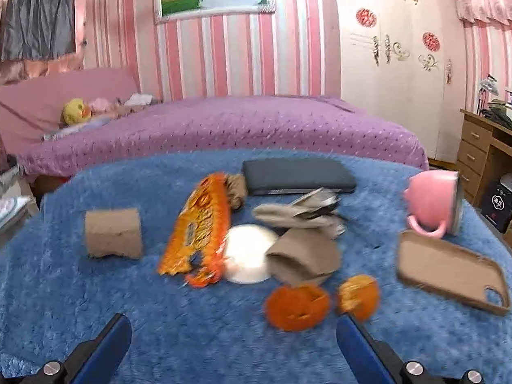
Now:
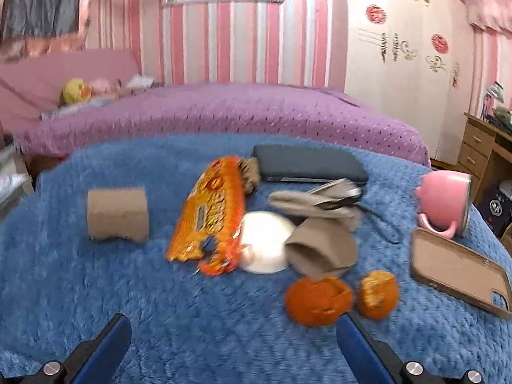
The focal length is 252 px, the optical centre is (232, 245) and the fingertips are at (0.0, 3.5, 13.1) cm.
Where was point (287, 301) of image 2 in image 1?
[267, 309]
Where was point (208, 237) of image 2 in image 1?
[196, 251]
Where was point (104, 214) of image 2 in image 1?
[103, 234]
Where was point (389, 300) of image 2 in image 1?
[368, 304]
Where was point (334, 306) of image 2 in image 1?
[310, 311]
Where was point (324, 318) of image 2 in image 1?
[301, 323]
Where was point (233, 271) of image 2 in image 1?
[218, 282]
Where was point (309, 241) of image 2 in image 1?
[288, 251]
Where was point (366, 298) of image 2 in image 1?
[344, 302]
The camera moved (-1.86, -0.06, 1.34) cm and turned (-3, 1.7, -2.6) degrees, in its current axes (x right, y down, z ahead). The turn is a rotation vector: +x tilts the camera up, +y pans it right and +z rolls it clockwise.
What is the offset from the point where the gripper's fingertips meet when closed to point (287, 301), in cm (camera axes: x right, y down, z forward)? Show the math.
Same point in image 1: (267, 309)
Lens distortion: small
With the camera's turn undone = (267, 309) rotated by (3, -1.7, 2.6) degrees = (256, 296)
Disparity in x = 256 − 287 = -31 px
Pixels from centre = 256 − 232 = 24 px
Depth = (focal length × move right − pixels from centre × move ahead) / disparity = (252 × (-1.86) − 24 × 1.34) / (-31) = (-468.72 − 32.16) / (-31) = -500.88 / (-31) = 16.2 cm
Right of the camera ≈ 3.7 cm
Down from the camera ≈ 3.7 cm
Offset = (right, down, depth) − fingertips = (3.7, 3.7, 16.2) − (0.0, 3.5, 13.1) = (3.7, 0.2, 3.1) cm
Between the fingers? no
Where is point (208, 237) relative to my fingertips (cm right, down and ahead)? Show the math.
Same point in image 1: (196, 251)
Lens distortion: small
With the camera's turn undone = (196, 251) rotated by (3, -1.7, 2.6) degrees = (188, 236)
Disparity in x = 188 − 208 = -20 px
Pixels from centre = 188 − 232 = -44 px
Depth = (focal length × move right − pixels from centre × move ahead) / disparity = (252 × (-1.86) − (-44) × 1.34) / (-20) = (-468.72 − (-58.96)) / (-20) = -409.76 / (-20) = 20.5 cm
Right of the camera = (x − centre x) × depth / focal length = (208 − 232) × 20.5 / 252 = -2.0 cm
Down from the camera = (y − centre y) × depth / focal length = (237 − 245) × 20.5 / 252 = -0.7 cm
Offset = (right, down, depth) − fingertips = (-2.0, -0.7, 20.5) − (0.0, 3.5, 13.1) = (-2.0, -4.2, 7.4) cm
Between the fingers? no
